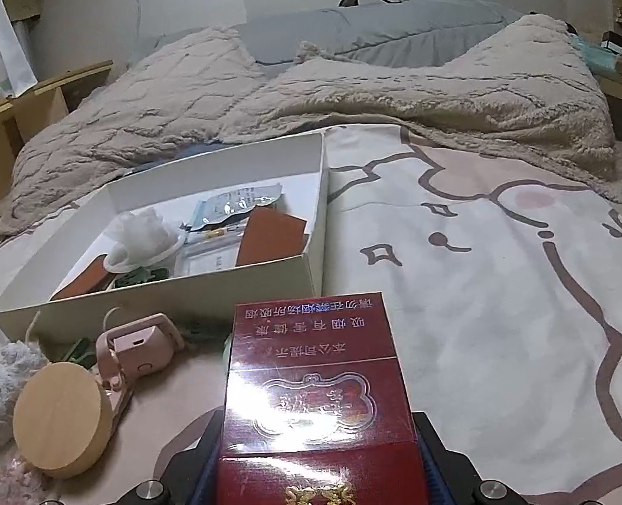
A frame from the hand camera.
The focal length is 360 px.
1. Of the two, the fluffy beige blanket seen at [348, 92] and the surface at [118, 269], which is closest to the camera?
The surface at [118, 269]
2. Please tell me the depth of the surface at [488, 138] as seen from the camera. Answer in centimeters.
42.8 centimeters
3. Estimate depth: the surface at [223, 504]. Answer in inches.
2.9 inches
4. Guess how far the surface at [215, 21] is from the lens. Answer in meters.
1.103 meters
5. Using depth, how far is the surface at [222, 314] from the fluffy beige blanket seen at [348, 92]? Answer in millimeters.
428 millimeters
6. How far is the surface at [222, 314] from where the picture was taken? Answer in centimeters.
21.8 centimeters
